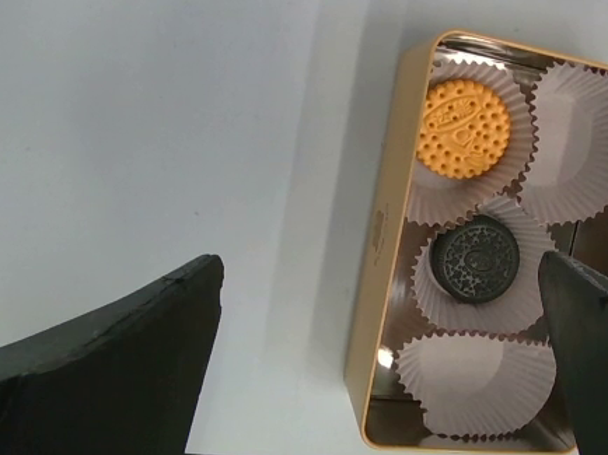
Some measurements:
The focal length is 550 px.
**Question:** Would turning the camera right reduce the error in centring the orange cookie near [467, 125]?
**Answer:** Yes

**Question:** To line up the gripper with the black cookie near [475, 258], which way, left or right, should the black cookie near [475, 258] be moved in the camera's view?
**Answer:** Left

